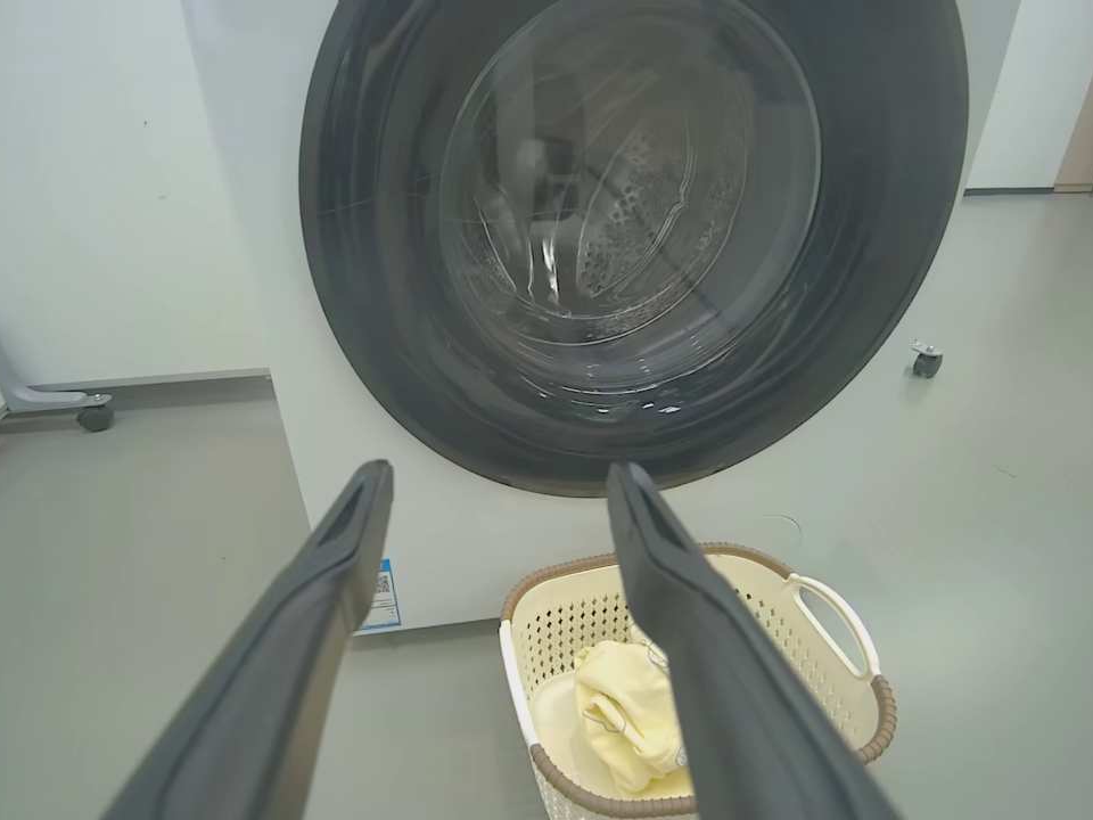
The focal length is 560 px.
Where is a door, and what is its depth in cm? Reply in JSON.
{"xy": [361, 284], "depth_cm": 39.9}
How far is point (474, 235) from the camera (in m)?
0.440
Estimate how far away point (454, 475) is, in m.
0.515
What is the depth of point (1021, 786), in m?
0.470
